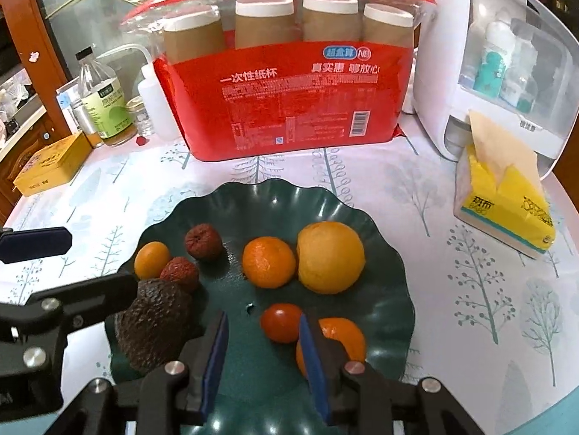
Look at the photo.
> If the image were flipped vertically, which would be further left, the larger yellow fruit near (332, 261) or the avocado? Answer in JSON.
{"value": "the avocado"}
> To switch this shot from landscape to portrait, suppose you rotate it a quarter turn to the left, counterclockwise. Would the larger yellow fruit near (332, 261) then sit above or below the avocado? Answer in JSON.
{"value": "above"}
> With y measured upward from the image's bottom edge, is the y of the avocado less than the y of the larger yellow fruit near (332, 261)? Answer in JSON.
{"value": "yes"}
